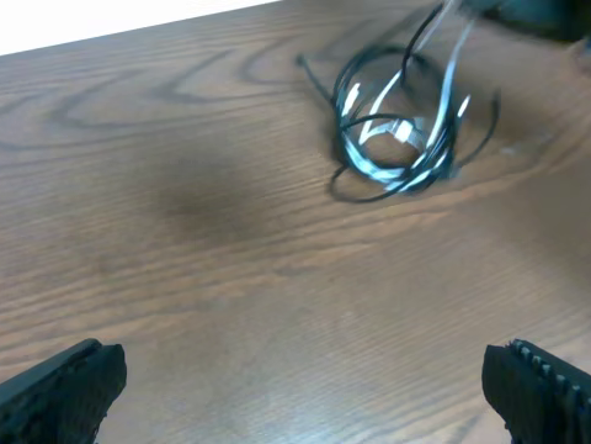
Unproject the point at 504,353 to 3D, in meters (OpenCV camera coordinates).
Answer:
(0.046, 0.029, 0.086)

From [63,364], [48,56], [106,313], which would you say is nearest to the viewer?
[63,364]

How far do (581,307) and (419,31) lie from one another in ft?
1.30

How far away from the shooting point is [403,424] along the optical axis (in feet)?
1.14

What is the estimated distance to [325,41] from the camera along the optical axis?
1.681 feet

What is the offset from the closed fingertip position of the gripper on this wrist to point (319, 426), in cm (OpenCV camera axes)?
(1.9, 14.1, 24.5)

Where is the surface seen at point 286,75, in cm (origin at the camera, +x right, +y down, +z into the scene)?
(-1.1, -17.6, 48.4)

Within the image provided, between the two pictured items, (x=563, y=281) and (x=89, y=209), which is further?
(x=563, y=281)

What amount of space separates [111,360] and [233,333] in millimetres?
282

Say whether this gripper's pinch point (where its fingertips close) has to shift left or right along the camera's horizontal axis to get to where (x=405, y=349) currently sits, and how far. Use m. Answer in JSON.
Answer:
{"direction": "right", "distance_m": 0.102}

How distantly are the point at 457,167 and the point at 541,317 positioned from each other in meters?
0.18

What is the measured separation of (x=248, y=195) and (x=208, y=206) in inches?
1.63

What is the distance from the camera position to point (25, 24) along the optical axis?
432 millimetres

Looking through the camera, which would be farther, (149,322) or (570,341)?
(570,341)

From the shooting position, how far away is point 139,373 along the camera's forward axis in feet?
1.12

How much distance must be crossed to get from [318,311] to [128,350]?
6.71 inches

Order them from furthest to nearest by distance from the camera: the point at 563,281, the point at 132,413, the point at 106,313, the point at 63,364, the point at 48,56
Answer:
the point at 48,56, the point at 563,281, the point at 106,313, the point at 132,413, the point at 63,364

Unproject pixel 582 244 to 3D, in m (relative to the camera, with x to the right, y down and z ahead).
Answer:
(0.324, 0.026, 0.438)

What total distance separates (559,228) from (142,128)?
47.7 centimetres

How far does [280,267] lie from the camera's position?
391 mm

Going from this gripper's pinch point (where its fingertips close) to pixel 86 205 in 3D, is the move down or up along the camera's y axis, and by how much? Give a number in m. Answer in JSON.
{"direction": "up", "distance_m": 0.050}

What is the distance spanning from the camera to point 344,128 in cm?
46.2

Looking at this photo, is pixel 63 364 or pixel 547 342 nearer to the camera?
pixel 63 364

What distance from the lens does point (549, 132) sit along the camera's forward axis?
0.50 meters

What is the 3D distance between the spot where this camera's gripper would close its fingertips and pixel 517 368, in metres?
0.05

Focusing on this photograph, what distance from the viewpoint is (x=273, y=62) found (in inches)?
19.26

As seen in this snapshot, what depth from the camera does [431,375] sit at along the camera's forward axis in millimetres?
367
